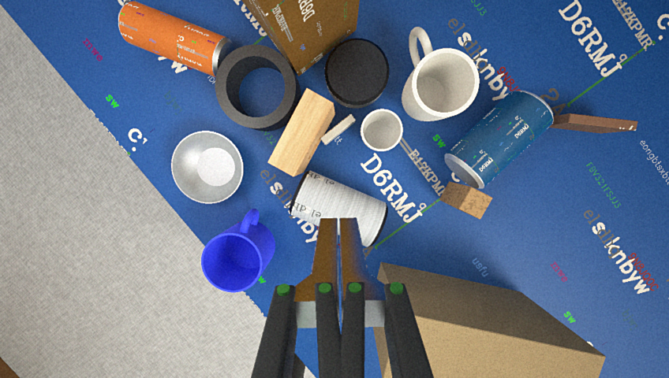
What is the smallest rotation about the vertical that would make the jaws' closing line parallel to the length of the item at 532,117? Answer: 44 deg
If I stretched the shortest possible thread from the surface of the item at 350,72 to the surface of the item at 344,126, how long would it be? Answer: 1 cm
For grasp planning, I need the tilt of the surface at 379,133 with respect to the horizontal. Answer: 0 deg
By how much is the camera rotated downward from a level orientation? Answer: 83 deg
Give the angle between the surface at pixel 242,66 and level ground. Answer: 90 deg
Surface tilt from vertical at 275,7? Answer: 0 deg
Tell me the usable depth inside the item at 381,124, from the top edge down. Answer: 5 cm
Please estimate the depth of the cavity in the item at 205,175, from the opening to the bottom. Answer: 3 cm
